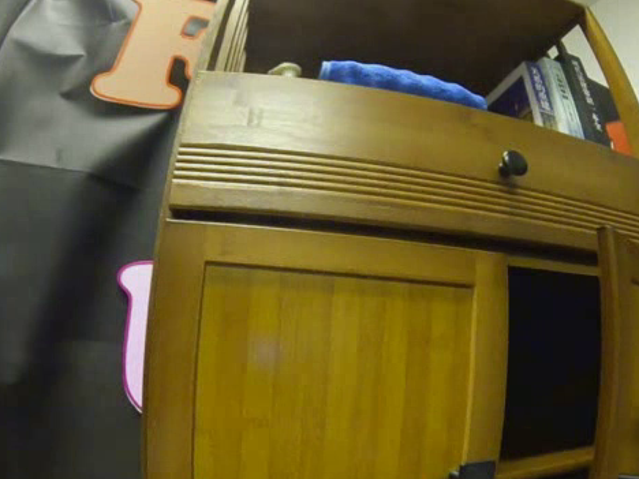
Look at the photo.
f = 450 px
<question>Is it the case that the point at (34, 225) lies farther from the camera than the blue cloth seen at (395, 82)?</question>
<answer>yes</answer>
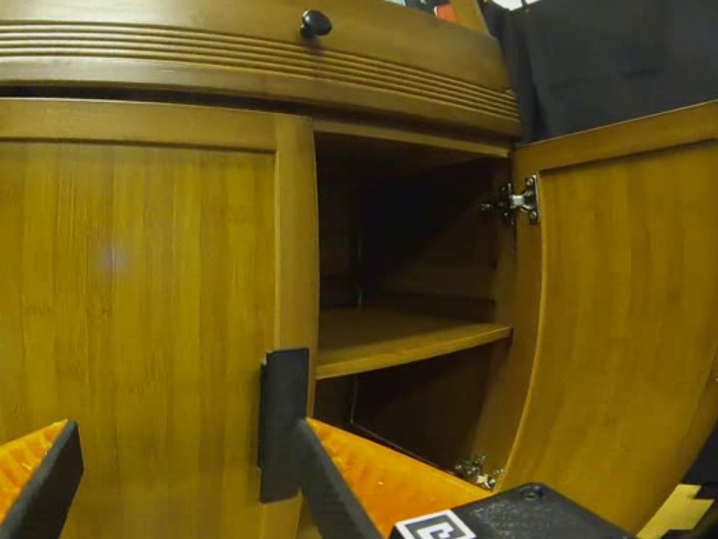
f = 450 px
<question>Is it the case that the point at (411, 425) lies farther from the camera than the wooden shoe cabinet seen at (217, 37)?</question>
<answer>yes</answer>
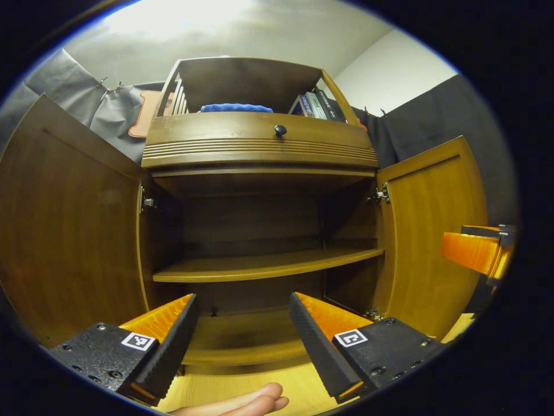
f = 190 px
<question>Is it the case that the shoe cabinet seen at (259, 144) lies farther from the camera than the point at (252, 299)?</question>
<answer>no</answer>
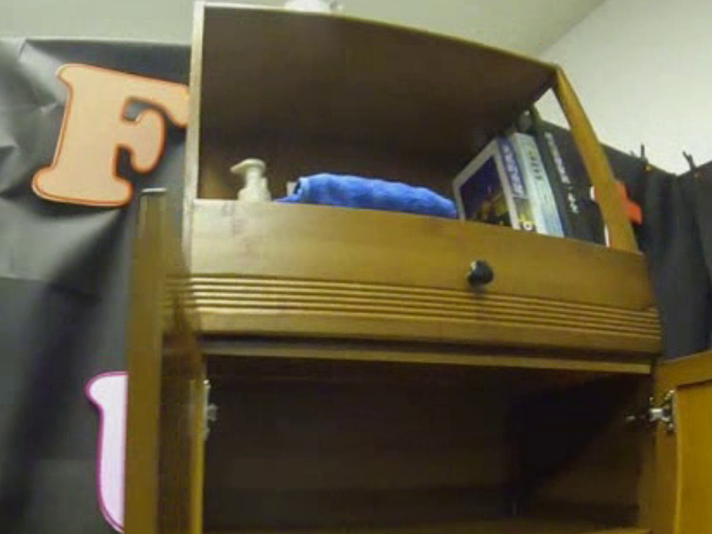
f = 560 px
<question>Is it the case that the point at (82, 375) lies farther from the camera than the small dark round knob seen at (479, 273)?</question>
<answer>yes</answer>
